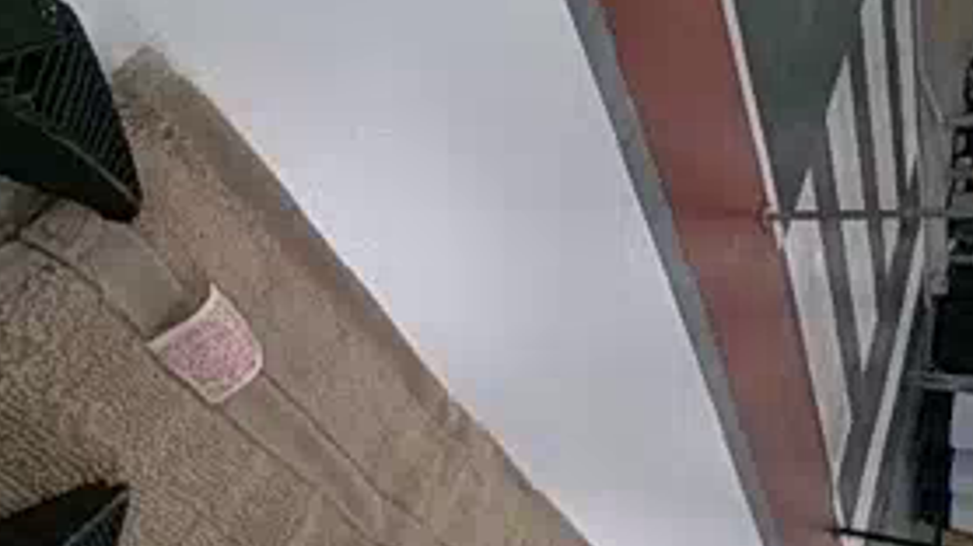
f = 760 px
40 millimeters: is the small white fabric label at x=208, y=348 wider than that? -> no
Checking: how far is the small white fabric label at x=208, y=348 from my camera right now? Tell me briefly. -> The range from the camera to the small white fabric label at x=208, y=348 is 207 millimeters.
